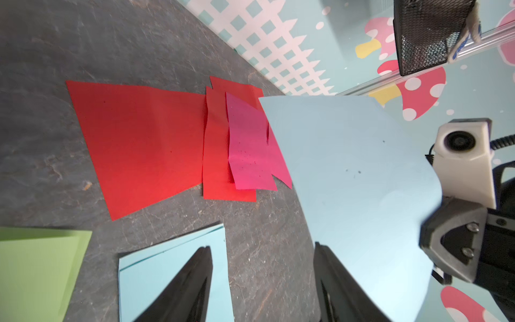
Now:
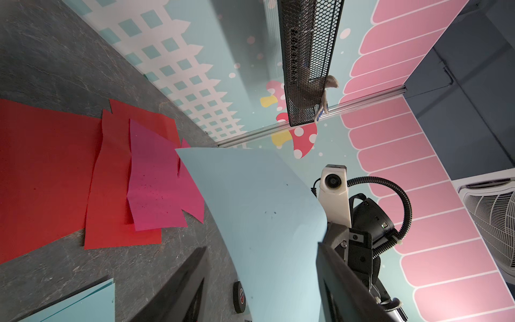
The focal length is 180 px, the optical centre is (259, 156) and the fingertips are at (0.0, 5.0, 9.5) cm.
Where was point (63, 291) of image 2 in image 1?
[194, 226]
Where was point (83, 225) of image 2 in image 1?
[201, 180]
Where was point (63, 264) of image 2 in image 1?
[192, 207]
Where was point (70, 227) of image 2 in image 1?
[193, 181]
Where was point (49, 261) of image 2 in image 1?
[184, 204]
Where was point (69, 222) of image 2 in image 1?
[192, 177]
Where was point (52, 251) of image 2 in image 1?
[185, 197]
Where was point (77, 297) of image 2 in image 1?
[202, 232]
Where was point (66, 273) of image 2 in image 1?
[194, 214]
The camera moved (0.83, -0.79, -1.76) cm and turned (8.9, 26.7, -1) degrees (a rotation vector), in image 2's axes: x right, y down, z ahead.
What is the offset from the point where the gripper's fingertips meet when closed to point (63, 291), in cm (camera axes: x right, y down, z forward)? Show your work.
Match in image 1: (194, 226)
Lens distortion: small, but non-square pixels can throw off triangulation
Estimated depth ≈ 20.0 cm
Right of the camera ≈ -21.9 cm
Down from the camera ≈ 14.1 cm
Offset = (right, down, depth) − fingertips = (-21.9, 14.1, 20.0) − (0.0, 5.0, 9.5) = (-21.9, 9.1, 10.5) cm
If I closed now, would that point be between the fingertips? no
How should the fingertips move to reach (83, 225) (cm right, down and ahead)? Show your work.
Match in image 1: (201, 180)
Lens distortion: small
Corrected for the turn = (201, 180) rotated by (-8.9, -26.7, 1) degrees = (75, 221)
Shift in x = 75 − 83 = -8 px, too small to triangulate
Estimated depth ≈ 23.2 cm
Right of the camera ≈ -22.9 cm
Down from the camera ≈ 8.4 cm
Offset = (right, down, depth) − fingertips = (-22.9, 8.4, 23.2) − (0.0, 5.0, 9.5) = (-22.9, 3.4, 13.7) cm
If I closed now, would that point be between the fingertips? no
